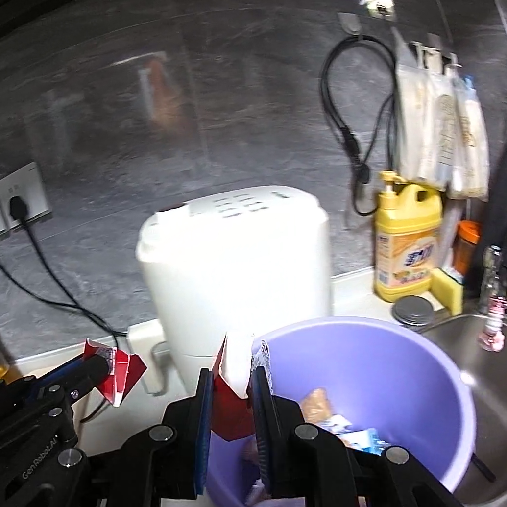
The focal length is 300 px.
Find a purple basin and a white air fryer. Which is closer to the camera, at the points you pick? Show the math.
Purple basin: pixel (401, 379), depth ≈ 22.5 cm
White air fryer: pixel (235, 266), depth ≈ 25.7 cm
Comparison: 22.5 < 25.7
Closer: purple basin
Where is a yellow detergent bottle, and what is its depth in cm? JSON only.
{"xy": [406, 242], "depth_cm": 45.6}
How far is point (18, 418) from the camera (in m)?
0.11
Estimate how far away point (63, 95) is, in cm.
32.9
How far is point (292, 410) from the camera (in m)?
0.09
